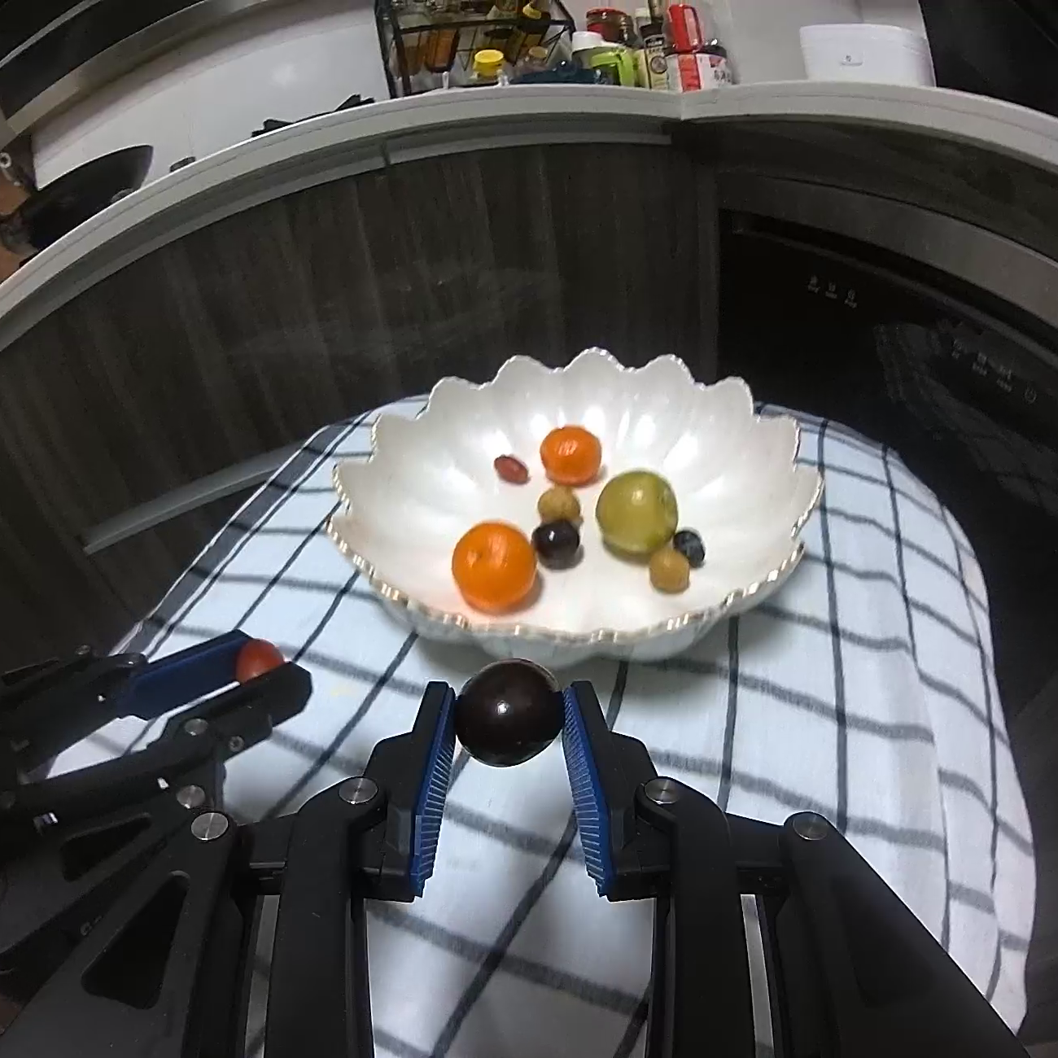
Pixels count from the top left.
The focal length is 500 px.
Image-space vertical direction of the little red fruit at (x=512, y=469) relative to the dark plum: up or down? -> up
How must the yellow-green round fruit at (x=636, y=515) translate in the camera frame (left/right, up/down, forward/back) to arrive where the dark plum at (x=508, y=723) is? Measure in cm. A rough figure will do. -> left by 7, down by 6, back by 16
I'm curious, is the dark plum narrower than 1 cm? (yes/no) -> No.
